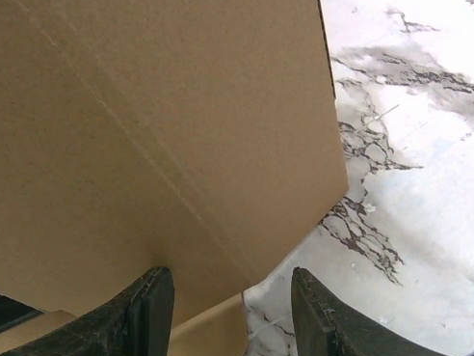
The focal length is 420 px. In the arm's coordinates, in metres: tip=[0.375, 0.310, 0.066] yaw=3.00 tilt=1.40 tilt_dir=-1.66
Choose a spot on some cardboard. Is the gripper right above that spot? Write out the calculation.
Cardboard: at (88, 131)
Going straight down, the gripper lands at: (266, 316)
Error right in the picture ≈ -0.012 m
Error up in the picture ≈ 0.011 m
Picture right, in the arm's axes = (cos(yaw), sin(yaw)) = (cos(3.00), sin(3.00)) = (-0.990, 0.141)
Picture up, in the arm's axes = (-sin(yaw), cos(yaw)) = (-0.141, -0.990)
Move = error right * picture right + error up * picture up = -0.012 * (-0.990, 0.141) + 0.011 * (-0.141, -0.990) = (0.010, -0.013) m
New position = tip + move = (0.375, 0.310) + (0.010, -0.013) = (0.385, 0.297) m
Length of the move = sqrt(0.010^2 + (-0.013)^2) = 0.016 m
Lined up (within 0.02 m)? 0.016 < 0.02, so yes
